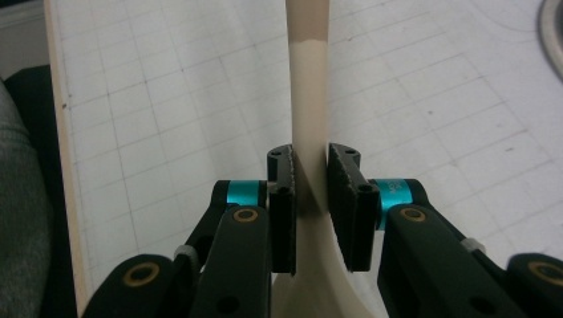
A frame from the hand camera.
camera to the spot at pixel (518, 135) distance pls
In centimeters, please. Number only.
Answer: 15.6
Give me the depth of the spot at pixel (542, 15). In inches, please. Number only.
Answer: 7.4
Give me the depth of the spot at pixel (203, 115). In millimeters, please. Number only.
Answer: 167
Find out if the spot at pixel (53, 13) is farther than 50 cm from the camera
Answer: nope
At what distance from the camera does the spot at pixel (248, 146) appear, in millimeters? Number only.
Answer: 159
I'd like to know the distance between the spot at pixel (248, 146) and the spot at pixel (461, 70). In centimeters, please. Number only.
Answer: 13.6
